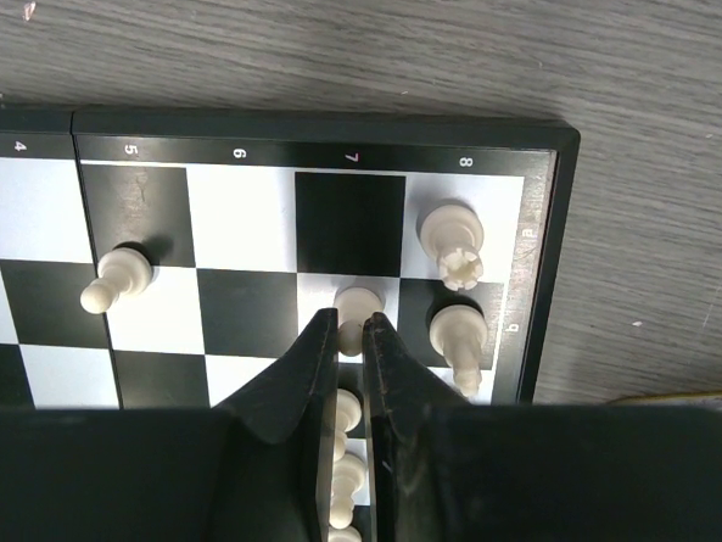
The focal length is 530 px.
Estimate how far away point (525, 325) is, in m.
0.164
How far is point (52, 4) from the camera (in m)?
0.151
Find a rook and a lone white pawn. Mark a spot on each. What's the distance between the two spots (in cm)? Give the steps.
Rook: pixel (453, 241), depth ≈ 13.7 cm
Lone white pawn: pixel (117, 280), depth ≈ 15.1 cm
Offset in the image plane ≈ 9.5 cm
Depth offset = 15.1 − 13.7 = 1.4 cm
Total distance = √(offset in the image plane² + depth offset²) = √(9.5² + 1.4²) = 9.6 cm
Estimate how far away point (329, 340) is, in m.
0.116
